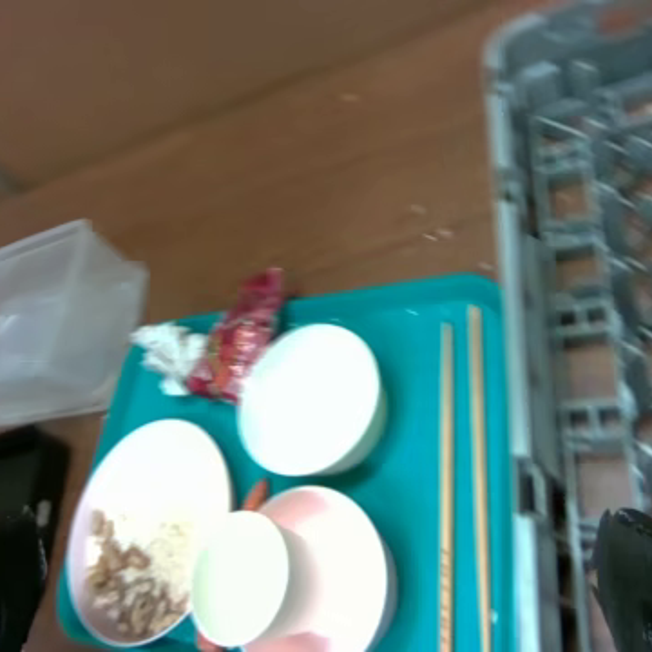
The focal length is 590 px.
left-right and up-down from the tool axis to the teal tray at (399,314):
2.5 inches to the right / 4.9 inches down
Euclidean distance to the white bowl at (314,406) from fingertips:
14.7 inches
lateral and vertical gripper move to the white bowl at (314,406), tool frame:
0.2 inches to the left / 7.2 inches down
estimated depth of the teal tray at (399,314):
19.3 inches
